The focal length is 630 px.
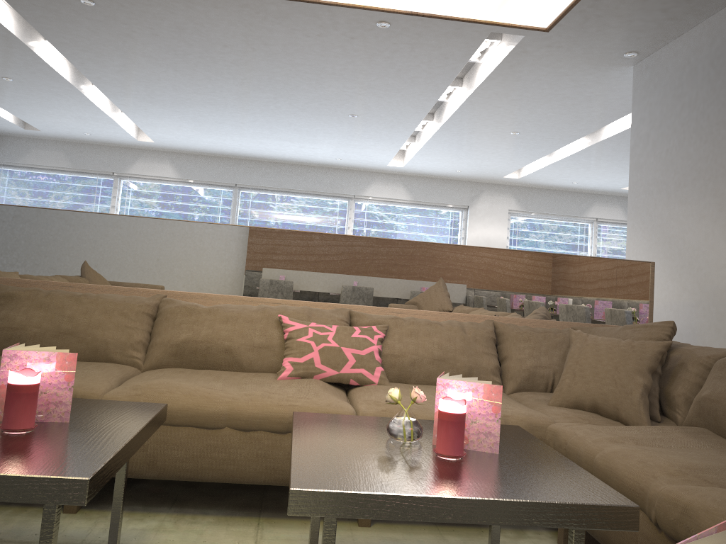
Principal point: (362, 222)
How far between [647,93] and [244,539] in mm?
3792

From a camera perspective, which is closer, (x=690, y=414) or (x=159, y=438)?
(x=159, y=438)

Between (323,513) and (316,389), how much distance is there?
1.12 meters

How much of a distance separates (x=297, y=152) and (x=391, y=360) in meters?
6.30

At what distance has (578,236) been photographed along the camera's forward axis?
9955 mm

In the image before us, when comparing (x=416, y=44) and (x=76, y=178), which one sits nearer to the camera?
(x=416, y=44)

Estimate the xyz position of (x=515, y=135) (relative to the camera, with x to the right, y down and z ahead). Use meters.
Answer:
(1.64, -0.93, 6.72)

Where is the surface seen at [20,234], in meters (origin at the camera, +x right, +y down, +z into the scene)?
(-1.52, 0.05, 2.77)

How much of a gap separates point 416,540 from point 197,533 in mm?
674

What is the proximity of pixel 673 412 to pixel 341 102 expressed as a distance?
14.5 feet

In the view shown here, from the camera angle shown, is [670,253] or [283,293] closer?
[283,293]

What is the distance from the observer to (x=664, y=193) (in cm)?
396

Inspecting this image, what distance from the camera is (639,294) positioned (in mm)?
3040

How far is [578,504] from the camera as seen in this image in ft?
3.82

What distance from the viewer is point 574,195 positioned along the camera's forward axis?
32.3 ft

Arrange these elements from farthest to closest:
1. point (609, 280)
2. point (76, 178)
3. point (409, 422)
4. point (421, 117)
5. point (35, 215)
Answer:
point (76, 178), point (421, 117), point (609, 280), point (35, 215), point (409, 422)

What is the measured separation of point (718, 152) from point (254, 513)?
119 inches

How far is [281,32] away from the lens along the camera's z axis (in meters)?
4.43

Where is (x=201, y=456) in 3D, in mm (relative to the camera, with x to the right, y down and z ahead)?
(-503, 730, 1954)

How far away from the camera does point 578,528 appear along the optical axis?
116 centimetres

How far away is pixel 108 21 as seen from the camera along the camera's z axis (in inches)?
176

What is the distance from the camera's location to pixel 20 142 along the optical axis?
29.7 ft

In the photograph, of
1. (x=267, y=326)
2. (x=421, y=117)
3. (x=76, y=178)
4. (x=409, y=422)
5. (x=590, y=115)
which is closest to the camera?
(x=409, y=422)
